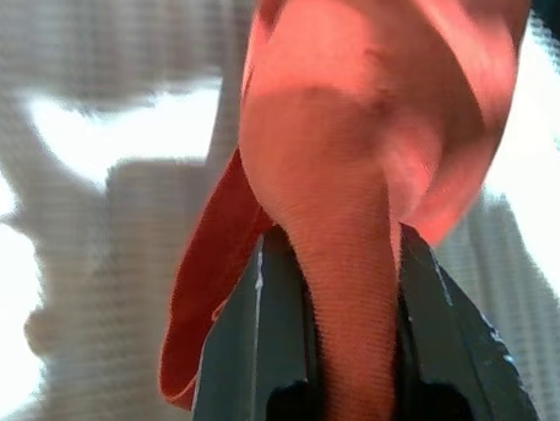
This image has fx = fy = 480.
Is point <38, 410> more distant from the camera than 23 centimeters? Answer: No.
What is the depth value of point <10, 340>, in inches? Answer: Approximately 5.6 inches.
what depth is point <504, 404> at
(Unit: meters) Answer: Approximately 0.067 meters.
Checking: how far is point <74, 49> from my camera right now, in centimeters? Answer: Approximately 15.4 centimeters.
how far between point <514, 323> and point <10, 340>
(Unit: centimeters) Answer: Approximately 19.7 centimeters.
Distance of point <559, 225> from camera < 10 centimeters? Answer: No.
